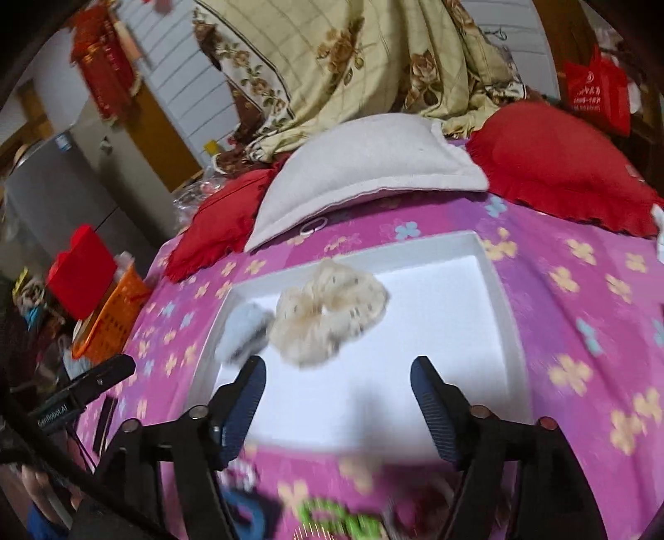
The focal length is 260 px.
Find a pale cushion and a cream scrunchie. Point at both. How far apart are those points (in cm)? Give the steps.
Pale cushion: at (377, 156), depth: about 33.7 cm
Cream scrunchie: at (342, 302), depth: about 25.3 cm
Gap across the image: about 22.0 cm
Depth gap = 33.7 - 25.3 = 8.4 cm
Straight-line distance = sqrt(gap across the image^2 + depth gap^2) = sqrt(22.0^2 + 8.4^2) = 23.5 cm
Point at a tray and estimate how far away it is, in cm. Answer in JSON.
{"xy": [448, 308], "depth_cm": 23.1}
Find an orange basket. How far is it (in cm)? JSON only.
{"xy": [128, 304], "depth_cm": 50.9}
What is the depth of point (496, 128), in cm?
30.2
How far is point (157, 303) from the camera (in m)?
0.544
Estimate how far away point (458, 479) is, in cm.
13.4
